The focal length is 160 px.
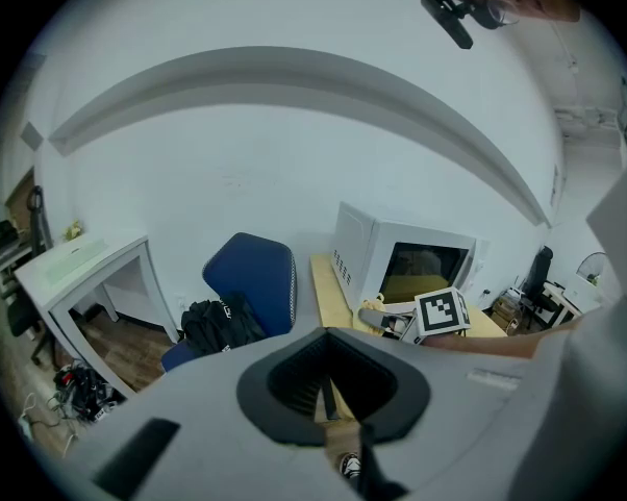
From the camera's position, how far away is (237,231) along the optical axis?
647 millimetres

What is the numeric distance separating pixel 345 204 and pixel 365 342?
1.470 ft

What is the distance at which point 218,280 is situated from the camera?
623mm

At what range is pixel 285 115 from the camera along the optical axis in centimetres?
49.1

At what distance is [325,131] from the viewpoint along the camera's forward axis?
0.53m

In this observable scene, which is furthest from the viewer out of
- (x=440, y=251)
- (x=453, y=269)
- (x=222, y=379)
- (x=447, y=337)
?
(x=453, y=269)

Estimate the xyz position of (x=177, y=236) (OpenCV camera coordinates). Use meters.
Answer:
(-0.644, -0.066, 0.622)

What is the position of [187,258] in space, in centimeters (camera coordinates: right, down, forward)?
(-61.9, 3.9, 66.8)

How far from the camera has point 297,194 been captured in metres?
0.62

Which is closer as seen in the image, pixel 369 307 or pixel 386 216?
pixel 369 307

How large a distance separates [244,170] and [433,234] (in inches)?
25.99

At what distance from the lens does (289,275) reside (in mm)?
509

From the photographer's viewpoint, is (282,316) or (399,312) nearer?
(399,312)

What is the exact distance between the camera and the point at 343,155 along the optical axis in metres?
0.57

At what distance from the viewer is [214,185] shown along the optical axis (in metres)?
0.56

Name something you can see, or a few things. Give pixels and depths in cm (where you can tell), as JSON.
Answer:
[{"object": "white desk", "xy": [81, 264]}, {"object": "microwave", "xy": [404, 259], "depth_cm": 30.5}]

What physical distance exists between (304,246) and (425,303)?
55.5 centimetres

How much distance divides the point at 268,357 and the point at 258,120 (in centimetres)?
71.8
